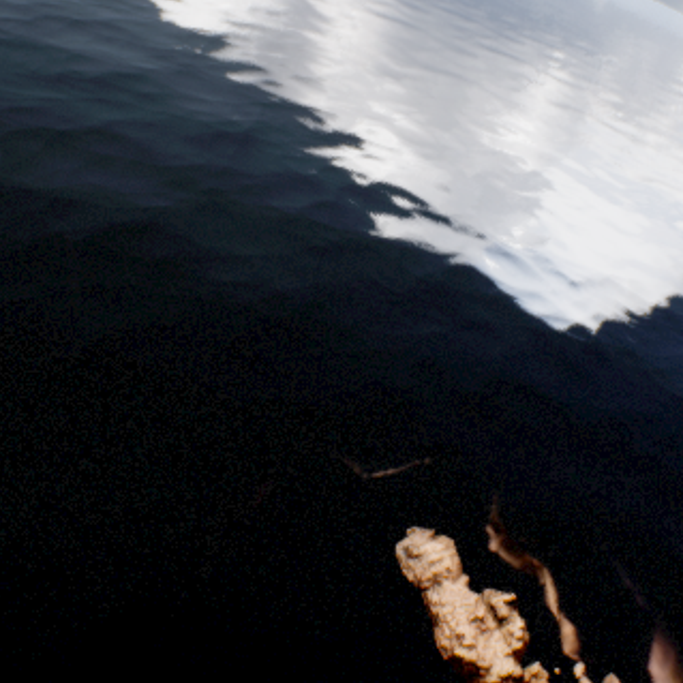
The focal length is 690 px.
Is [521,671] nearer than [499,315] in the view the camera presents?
Yes

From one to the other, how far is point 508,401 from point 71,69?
3700 cm

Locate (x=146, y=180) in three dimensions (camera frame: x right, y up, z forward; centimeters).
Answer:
(-1114, 949, 3940)

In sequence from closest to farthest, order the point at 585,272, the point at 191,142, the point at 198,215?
the point at 198,215
the point at 191,142
the point at 585,272

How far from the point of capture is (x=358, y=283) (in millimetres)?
38671

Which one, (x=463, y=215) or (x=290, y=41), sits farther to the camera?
(x=290, y=41)

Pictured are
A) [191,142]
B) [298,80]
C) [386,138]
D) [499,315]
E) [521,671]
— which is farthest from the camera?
[298,80]

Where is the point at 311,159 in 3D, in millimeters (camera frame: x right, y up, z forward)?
(-2123, 13514, 48846)

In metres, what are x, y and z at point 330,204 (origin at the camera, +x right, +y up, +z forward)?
(-0.63, 9.28, 44.58)

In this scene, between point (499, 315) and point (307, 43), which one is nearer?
point (499, 315)

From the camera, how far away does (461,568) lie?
26.4 metres

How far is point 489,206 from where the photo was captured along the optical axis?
53273 mm

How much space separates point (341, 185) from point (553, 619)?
3062cm

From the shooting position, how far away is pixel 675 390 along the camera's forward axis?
136ft

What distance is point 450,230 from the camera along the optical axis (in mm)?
47764

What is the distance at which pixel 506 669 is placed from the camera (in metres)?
23.5

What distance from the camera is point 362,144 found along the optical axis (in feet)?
178

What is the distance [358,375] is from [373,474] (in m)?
5.54

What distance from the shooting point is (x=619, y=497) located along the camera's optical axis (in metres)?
32.5

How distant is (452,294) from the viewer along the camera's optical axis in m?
41.2

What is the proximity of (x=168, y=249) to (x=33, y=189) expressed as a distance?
748cm

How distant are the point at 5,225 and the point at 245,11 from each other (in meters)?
50.3

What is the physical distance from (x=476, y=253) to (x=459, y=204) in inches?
277
